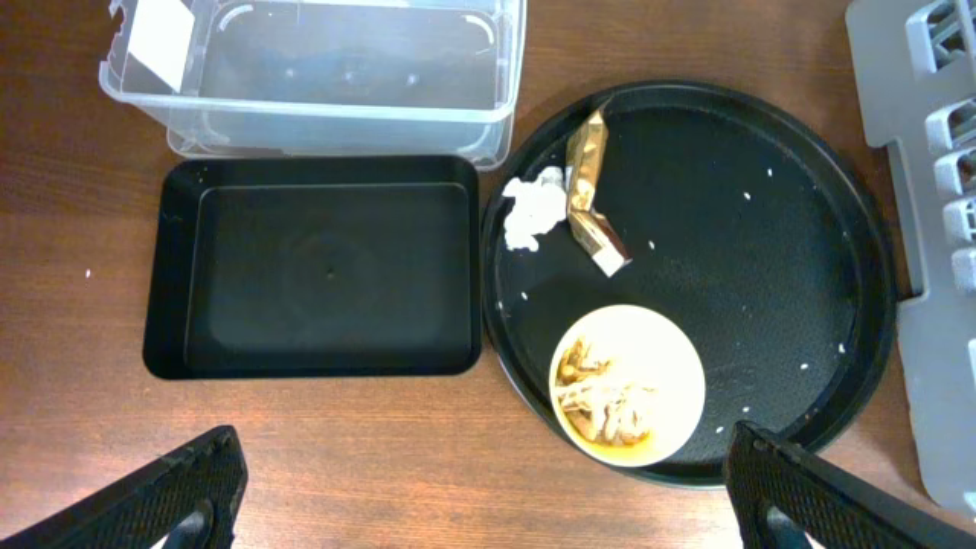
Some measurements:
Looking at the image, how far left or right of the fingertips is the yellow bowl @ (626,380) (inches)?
4.5 inches to the right
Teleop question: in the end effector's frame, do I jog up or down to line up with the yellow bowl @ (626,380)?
down
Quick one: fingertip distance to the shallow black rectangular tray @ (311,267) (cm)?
38.5 centimetres
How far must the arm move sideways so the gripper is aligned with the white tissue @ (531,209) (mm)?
37 millimetres to the right
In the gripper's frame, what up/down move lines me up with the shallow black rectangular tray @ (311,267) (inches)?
4.6 inches down
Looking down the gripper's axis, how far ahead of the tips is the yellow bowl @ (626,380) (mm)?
263 millimetres
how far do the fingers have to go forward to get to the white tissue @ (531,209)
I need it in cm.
34.7 centimetres
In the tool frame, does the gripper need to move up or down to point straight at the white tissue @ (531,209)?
down
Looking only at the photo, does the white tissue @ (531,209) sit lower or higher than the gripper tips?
higher
